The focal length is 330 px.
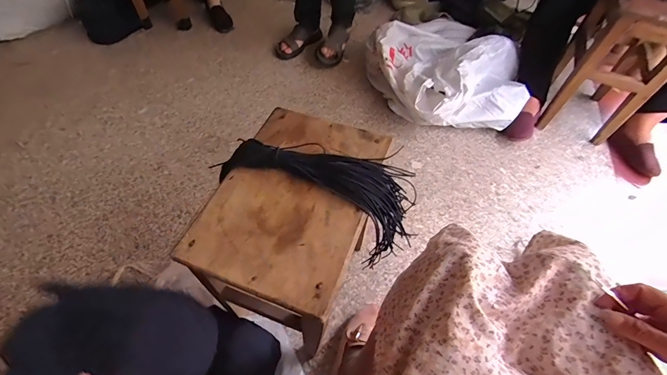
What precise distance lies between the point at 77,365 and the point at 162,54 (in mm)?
1396

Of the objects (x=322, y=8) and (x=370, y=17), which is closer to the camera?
(x=322, y=8)

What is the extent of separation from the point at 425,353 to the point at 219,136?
1001mm

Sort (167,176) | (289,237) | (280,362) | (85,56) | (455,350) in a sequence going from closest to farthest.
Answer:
(455,350) < (289,237) < (280,362) < (167,176) < (85,56)

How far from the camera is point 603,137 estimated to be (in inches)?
47.63

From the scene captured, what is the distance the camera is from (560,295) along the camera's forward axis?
40.9 cm

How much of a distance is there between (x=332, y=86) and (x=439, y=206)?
0.654 m

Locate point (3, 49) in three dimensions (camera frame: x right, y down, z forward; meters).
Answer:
(-1.415, -0.589, 1.408)

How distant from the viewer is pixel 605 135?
3.911 feet

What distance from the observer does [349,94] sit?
130.8 centimetres

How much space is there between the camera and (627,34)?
98.7cm

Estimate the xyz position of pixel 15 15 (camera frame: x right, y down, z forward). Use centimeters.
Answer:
(-138.8, -75.3, 143.5)

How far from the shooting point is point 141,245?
0.887 metres

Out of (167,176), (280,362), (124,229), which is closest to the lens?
(280,362)

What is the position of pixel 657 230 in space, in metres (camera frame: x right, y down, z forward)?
(1.070, 0.143, 1.086)

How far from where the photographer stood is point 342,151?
560mm

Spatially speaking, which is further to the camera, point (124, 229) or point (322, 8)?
point (322, 8)

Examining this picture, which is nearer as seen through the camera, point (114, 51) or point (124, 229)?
point (124, 229)

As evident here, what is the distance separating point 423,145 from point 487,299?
83.7 centimetres

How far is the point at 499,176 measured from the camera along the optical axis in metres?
1.108

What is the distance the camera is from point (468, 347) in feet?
1.170

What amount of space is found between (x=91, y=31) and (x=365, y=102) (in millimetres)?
1281

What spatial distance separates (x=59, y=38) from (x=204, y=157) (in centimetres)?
107.4
